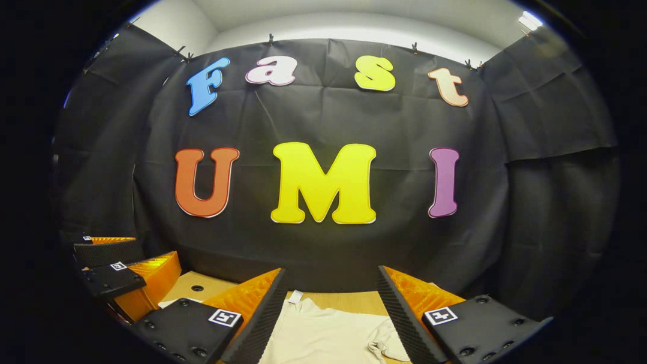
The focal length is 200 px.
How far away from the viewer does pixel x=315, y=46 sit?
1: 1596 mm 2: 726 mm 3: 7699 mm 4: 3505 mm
2: 726 mm
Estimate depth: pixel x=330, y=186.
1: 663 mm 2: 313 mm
1: 663 mm
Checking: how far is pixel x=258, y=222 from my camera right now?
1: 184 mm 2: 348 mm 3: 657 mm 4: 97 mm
3: 657 mm
